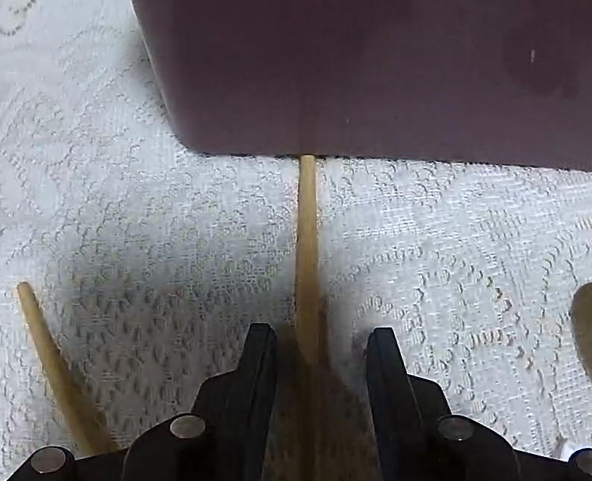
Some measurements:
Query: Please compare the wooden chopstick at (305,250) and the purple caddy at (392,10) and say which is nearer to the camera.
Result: the purple caddy
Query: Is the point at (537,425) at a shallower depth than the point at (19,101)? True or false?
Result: true
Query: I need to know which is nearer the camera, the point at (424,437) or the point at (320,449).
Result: the point at (424,437)
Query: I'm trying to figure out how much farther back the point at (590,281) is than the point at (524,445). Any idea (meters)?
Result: 0.020 meters
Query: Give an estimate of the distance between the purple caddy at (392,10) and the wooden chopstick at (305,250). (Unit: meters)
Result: 0.072 meters
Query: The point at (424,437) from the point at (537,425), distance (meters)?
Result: 0.060 meters
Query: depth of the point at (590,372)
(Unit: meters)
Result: 0.119 meters
